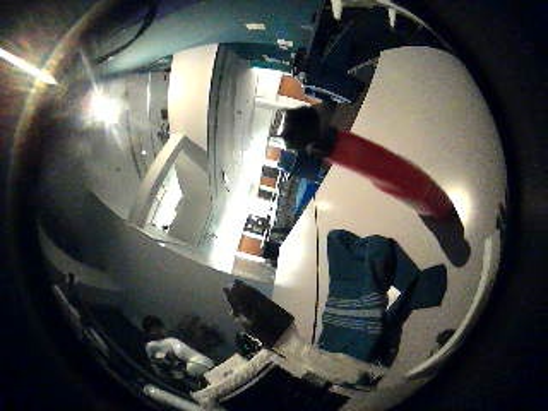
pixel x=189, y=120 depth estimate ... 2.71 meters
depth at pixel x=211, y=177 ... 3.85 meters
farther item, pixel x=194, y=113 vs pixel x=315, y=244 ... pixel x=194, y=113
farther of pixel x=211, y=175 and pixel x=307, y=264 ... pixel x=211, y=175
pixel x=213, y=192 distance to camera ... 4.23 meters
point-to-point distance pixel x=194, y=113–pixel x=315, y=244 ... 3.85 meters
